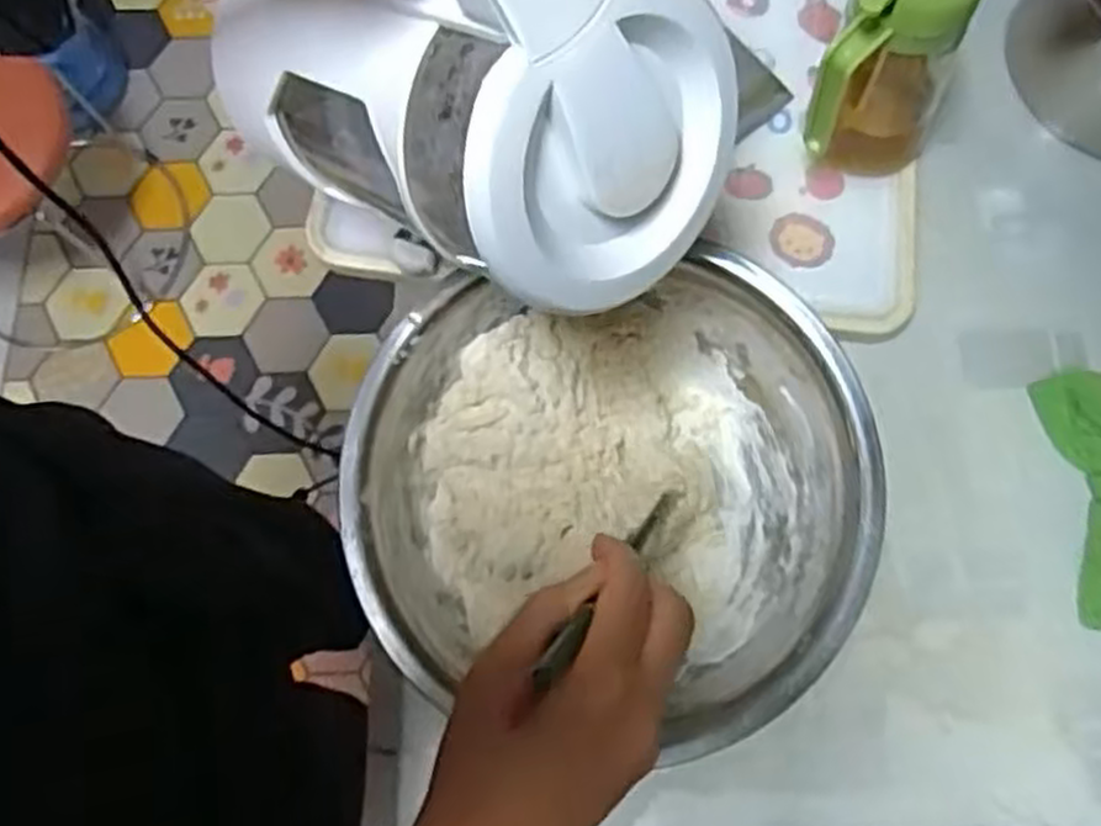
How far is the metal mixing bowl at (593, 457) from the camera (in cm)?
51.2
